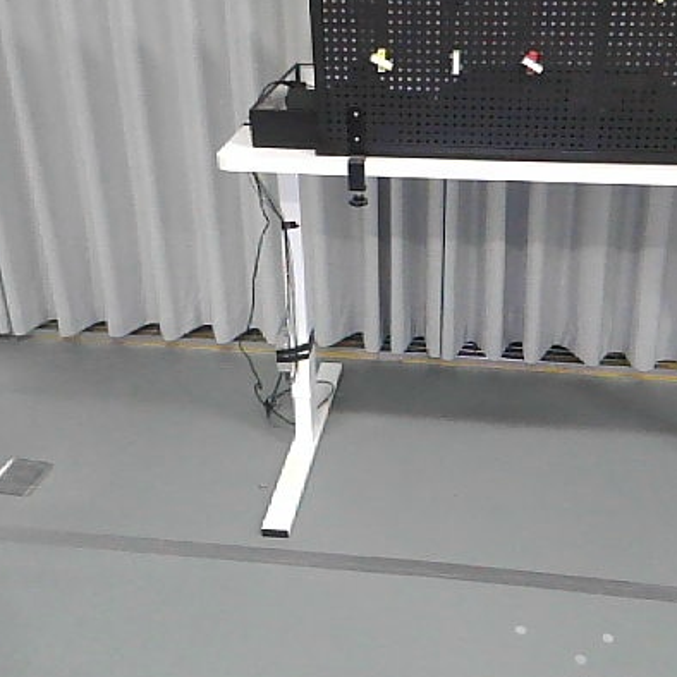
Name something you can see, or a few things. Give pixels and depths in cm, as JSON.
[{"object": "black perforated pegboard panel", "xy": [622, 19], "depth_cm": 137.6}, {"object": "black power cable", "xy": [268, 213], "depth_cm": 228.0}, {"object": "grey pleated curtain", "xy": [90, 50], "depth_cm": 222.0}]
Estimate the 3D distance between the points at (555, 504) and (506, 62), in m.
1.051
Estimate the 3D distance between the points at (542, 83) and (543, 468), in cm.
98.8
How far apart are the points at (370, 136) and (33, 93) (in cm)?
129.7
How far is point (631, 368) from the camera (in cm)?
240.1
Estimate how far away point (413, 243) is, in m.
2.343
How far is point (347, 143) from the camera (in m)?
1.490
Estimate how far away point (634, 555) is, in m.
1.796
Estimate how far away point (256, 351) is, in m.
2.485
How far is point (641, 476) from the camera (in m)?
2.043
